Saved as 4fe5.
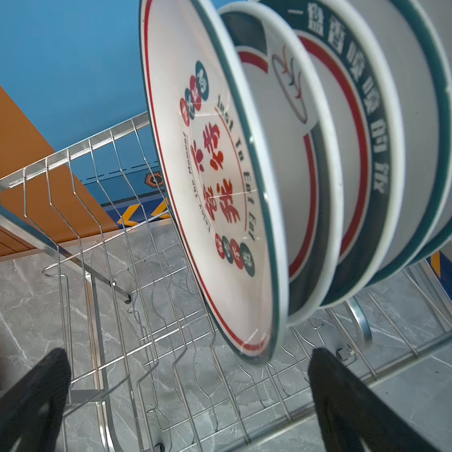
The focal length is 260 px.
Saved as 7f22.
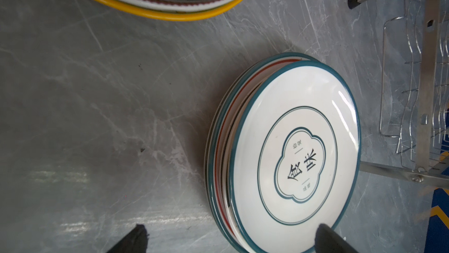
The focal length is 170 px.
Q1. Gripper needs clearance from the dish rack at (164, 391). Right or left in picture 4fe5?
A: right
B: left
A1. A

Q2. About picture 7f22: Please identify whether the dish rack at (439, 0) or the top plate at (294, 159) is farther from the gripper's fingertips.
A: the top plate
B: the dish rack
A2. B

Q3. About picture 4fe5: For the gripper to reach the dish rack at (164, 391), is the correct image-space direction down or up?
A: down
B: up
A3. A

